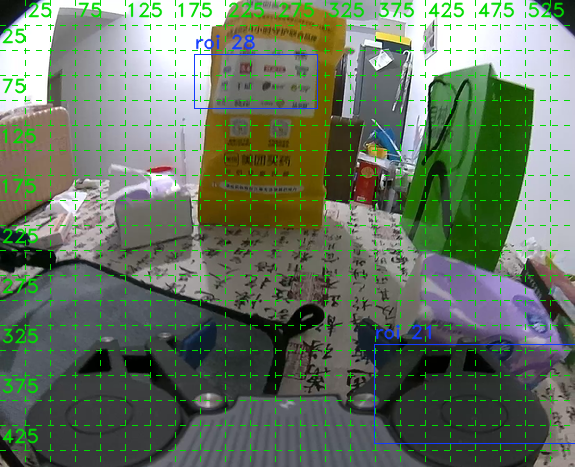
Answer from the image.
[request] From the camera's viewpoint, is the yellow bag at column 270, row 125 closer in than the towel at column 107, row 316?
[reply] no
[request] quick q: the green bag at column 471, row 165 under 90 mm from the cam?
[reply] no
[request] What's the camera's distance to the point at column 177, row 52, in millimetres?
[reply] ~1953 mm
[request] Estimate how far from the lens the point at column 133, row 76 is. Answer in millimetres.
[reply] ~2109 mm
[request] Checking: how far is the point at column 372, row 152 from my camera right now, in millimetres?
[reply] ~2084 mm
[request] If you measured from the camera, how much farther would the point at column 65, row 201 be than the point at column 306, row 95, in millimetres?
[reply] ~129 mm
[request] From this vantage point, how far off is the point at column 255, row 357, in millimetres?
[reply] ~168 mm
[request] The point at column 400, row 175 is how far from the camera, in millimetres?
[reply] ~1604 mm
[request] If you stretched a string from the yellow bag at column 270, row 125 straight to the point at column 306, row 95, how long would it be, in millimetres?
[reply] ~56 mm
